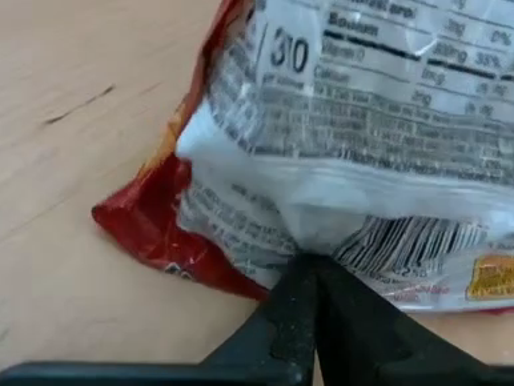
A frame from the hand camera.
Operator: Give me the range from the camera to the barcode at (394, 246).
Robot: 10.1 centimetres
